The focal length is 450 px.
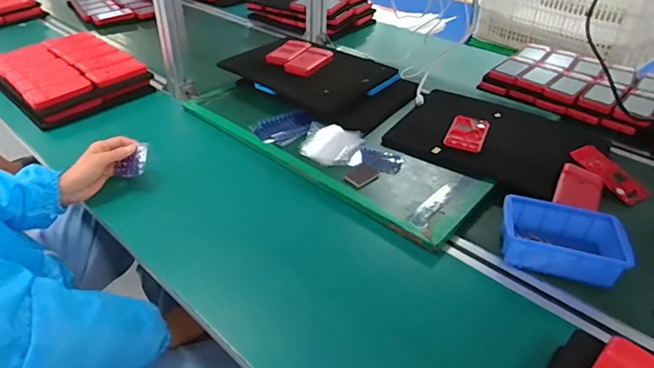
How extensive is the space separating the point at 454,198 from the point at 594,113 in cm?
46.0

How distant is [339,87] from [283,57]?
169mm

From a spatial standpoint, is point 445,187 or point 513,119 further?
point 513,119

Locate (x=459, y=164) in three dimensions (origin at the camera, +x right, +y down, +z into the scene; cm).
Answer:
(23.0, -3.5, 78.9)

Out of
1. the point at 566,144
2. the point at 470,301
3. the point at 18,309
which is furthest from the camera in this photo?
the point at 566,144

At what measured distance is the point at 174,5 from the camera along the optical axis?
0.867 m

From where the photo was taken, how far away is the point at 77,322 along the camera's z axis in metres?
0.483

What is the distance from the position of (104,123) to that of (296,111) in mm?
437

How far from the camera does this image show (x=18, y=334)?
42.2 centimetres

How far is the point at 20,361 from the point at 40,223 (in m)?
0.305

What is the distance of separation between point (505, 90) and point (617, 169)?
12.43 inches

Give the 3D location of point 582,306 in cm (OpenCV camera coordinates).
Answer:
(31.6, 15.0, 58.0)

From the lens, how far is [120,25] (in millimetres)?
1379

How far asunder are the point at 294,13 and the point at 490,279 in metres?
1.075

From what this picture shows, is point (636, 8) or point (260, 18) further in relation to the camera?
point (636, 8)

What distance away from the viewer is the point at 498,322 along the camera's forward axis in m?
0.550

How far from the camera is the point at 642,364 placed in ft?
1.501

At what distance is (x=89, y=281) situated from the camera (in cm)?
76.5

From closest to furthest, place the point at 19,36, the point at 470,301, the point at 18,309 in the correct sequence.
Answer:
1. the point at 18,309
2. the point at 470,301
3. the point at 19,36

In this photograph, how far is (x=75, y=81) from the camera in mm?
914

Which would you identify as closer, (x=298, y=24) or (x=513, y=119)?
(x=513, y=119)

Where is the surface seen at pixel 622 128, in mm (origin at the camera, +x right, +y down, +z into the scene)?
(587, -113, 915)

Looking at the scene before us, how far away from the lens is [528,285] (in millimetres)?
600
